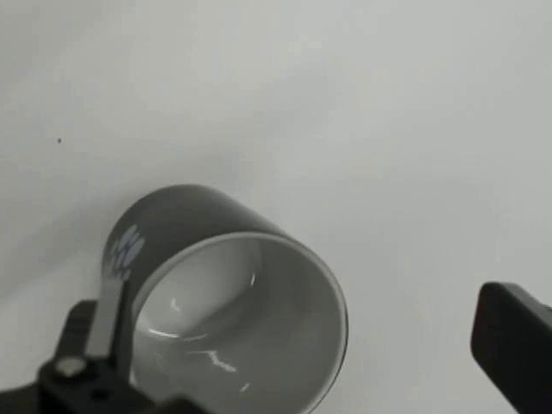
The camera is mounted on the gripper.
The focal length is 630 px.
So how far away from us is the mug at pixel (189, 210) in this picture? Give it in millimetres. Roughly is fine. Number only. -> 252
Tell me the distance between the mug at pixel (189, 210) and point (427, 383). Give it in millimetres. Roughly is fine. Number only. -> 195
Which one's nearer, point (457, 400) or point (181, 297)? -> point (181, 297)
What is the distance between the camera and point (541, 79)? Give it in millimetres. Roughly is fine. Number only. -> 353
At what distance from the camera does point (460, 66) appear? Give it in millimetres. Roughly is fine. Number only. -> 337
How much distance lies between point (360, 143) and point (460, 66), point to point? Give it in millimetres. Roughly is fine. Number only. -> 63
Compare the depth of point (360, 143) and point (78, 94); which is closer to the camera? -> point (78, 94)
